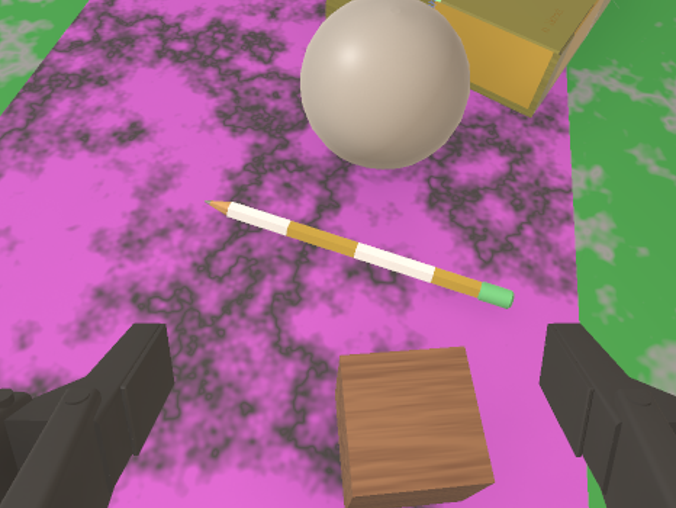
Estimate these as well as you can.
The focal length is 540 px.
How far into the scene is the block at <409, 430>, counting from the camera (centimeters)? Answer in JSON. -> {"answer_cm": 15.0}
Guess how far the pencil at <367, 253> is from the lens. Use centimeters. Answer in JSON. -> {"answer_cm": 21.4}
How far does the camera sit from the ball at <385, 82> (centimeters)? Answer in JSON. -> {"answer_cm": 19.0}
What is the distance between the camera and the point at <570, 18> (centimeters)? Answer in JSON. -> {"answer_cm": 24.6}
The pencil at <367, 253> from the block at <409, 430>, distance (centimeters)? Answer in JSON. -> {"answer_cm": 8.1}
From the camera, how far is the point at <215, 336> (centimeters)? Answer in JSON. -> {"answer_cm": 20.2}
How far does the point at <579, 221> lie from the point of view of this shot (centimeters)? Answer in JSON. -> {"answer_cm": 23.6}
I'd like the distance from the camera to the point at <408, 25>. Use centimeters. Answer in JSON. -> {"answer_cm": 19.1}
